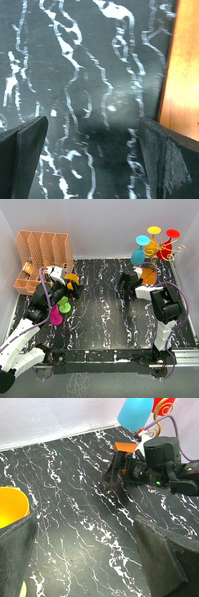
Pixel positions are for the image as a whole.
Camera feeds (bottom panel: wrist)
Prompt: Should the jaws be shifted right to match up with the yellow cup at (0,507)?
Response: no

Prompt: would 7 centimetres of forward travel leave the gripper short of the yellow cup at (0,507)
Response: yes

